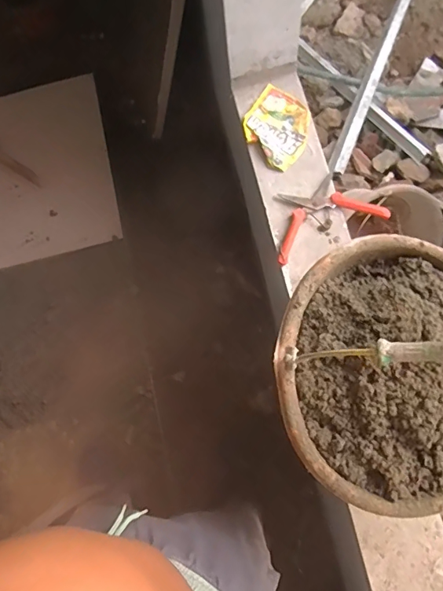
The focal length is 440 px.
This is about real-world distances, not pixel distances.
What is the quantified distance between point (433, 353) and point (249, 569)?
328mm

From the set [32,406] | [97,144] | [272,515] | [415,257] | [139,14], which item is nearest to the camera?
[415,257]

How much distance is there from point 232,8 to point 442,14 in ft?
3.919

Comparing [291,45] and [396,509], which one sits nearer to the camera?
[396,509]

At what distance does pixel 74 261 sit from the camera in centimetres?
129.0

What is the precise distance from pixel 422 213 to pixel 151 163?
0.834 meters

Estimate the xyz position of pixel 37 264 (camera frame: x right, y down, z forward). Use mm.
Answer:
(-535, -90, 1291)

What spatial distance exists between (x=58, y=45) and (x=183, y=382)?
1.242m

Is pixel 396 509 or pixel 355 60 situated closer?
pixel 396 509

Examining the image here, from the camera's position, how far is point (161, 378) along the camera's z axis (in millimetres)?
1254

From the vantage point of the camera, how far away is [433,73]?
1.457 m

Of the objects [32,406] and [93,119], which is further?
[93,119]

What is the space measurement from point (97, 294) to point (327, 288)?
34.92 inches

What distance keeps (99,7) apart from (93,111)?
1.514ft

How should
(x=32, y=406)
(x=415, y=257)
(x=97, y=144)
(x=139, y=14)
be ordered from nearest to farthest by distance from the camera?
(x=415, y=257) → (x=32, y=406) → (x=97, y=144) → (x=139, y=14)

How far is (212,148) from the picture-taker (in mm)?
1356

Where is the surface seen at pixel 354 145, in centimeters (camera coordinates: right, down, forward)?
(38.6, -43.4, 128.7)

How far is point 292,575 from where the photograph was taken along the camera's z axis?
102.3 cm

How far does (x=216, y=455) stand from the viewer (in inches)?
46.26

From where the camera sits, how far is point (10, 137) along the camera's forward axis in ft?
4.528

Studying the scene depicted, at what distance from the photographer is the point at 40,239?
1313 millimetres

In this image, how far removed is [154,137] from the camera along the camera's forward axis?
1424 millimetres

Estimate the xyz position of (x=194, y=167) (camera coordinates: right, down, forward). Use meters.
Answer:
(-0.084, -0.398, 1.376)
